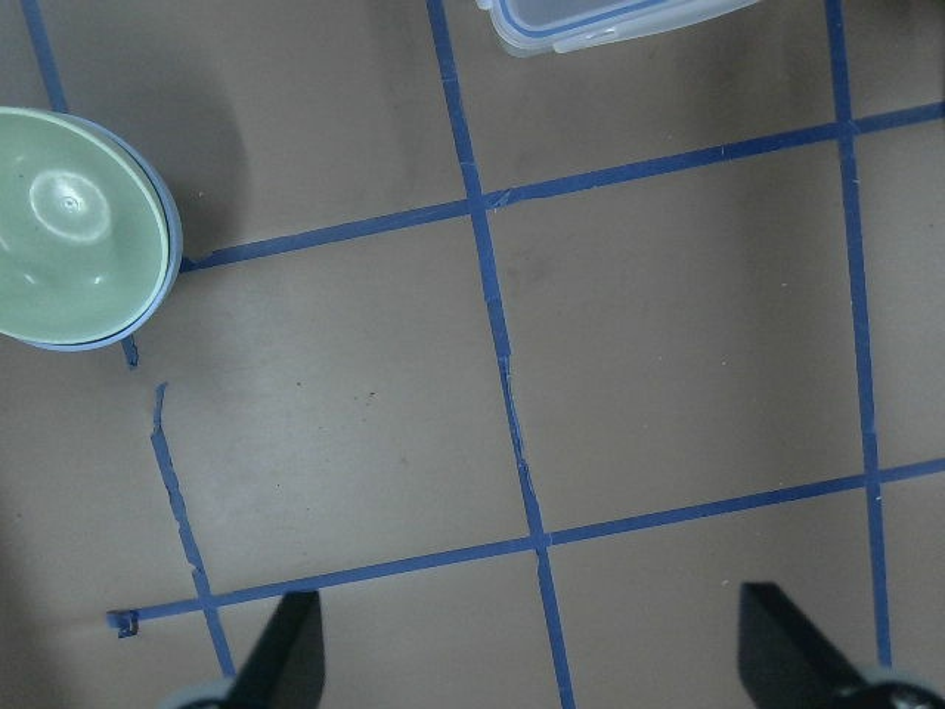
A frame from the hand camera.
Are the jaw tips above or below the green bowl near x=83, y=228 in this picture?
Below.
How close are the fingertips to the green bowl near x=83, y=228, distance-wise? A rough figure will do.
16 inches.
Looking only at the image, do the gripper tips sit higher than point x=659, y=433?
No.
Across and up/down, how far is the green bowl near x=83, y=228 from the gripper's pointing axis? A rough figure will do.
Left by 10 inches; up by 4 inches.
